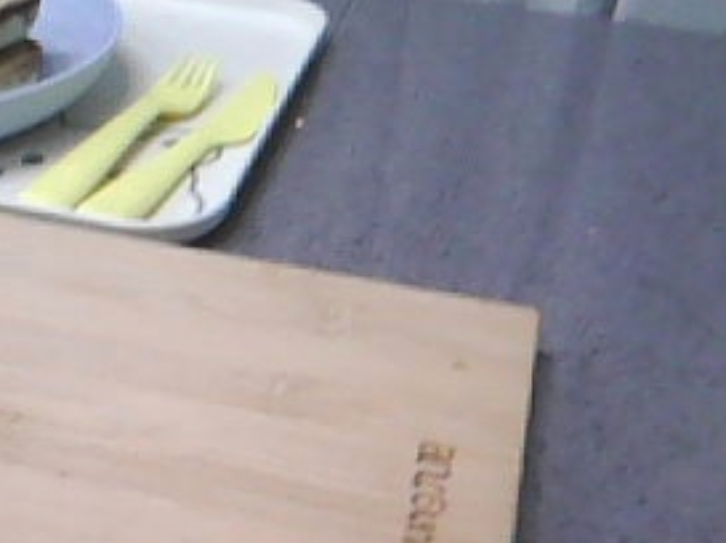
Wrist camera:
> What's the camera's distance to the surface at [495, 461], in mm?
Roughly 370 mm.
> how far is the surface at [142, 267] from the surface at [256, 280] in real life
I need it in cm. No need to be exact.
4 cm
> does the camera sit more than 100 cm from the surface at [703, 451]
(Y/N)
N
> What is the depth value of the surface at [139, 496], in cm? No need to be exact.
Approximately 34 cm.
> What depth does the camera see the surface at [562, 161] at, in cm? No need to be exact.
Estimated at 60 cm.
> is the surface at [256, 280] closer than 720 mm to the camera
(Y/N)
Y
